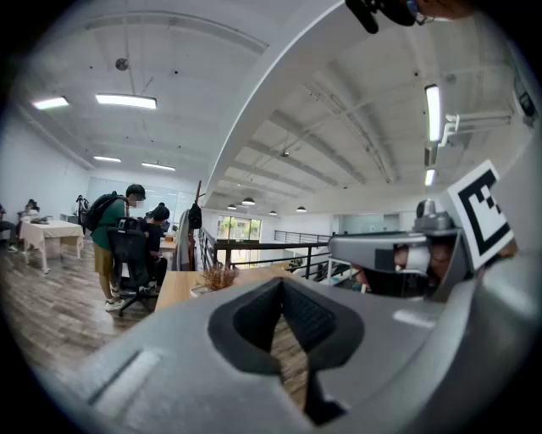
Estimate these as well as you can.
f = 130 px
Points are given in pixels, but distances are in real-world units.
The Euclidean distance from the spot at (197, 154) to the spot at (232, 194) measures 293.4 cm.
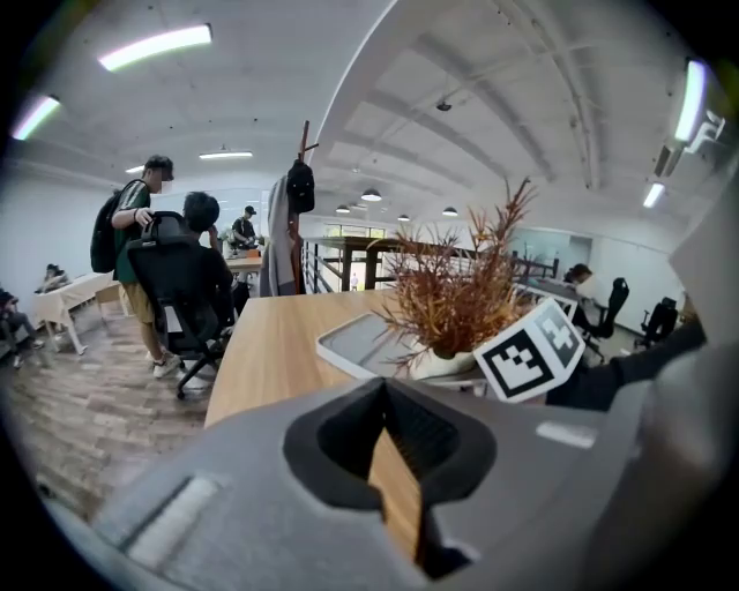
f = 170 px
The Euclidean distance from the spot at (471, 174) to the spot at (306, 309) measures 623.8 cm.
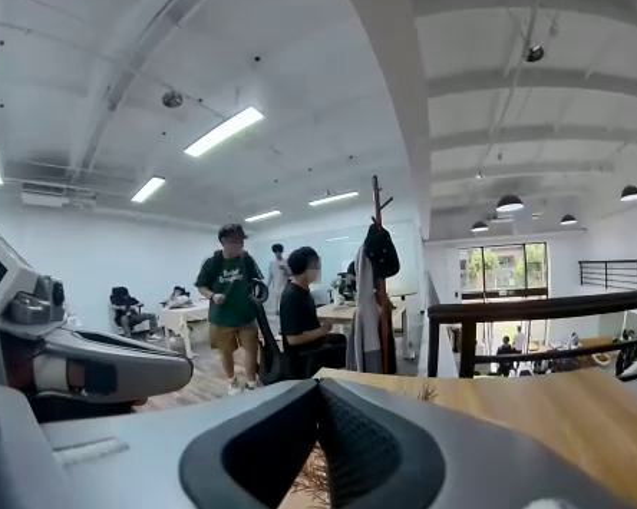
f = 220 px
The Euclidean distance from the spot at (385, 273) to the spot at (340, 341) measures 77.0 cm.
